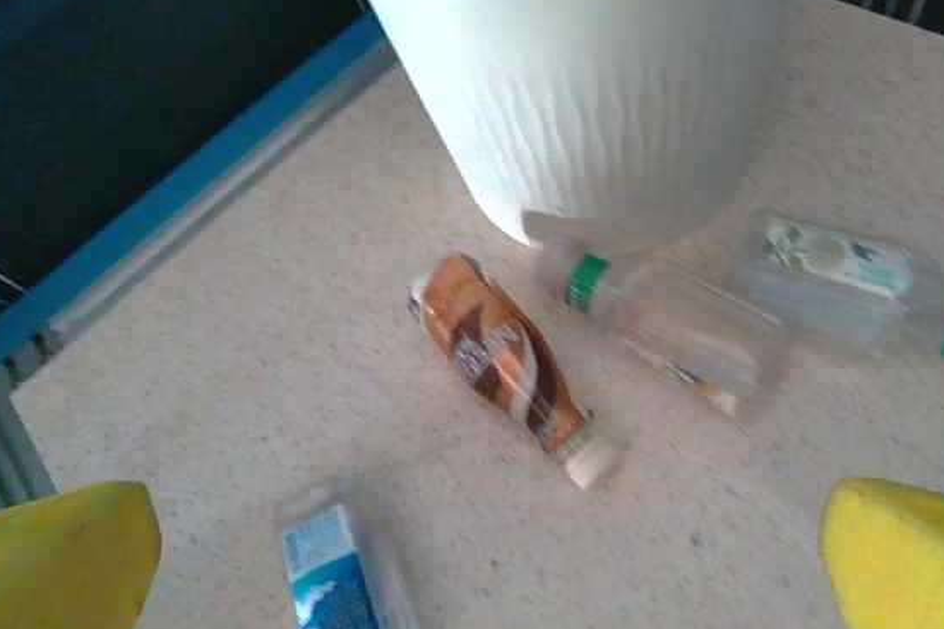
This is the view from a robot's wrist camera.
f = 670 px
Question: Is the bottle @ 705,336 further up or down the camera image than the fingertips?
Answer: up

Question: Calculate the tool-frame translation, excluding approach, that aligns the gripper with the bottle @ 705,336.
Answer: 12.7 cm to the right; 13.3 cm down

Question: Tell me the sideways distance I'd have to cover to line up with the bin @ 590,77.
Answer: 5.1 cm to the right

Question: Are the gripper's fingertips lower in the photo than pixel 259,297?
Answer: yes

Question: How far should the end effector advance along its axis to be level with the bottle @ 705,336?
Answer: 25.6 cm

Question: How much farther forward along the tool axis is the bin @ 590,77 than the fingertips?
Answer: 25.7 cm

